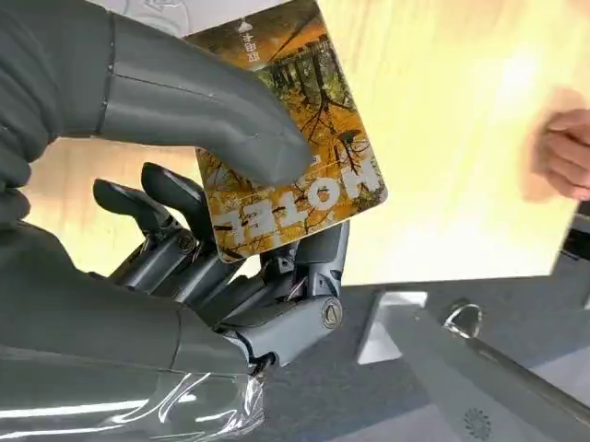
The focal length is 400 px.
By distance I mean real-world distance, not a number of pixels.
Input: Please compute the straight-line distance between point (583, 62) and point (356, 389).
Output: approximately 150.1 centimeters
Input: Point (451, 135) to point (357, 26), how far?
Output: approximately 13.2 centimeters
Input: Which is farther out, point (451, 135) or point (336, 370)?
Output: point (336, 370)
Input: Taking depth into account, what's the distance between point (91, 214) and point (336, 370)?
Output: approximately 145.6 centimeters
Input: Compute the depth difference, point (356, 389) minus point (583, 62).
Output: approximately 123.1 centimeters
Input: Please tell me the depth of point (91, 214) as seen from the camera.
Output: approximately 19.8 centimeters
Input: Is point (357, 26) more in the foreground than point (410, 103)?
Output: yes
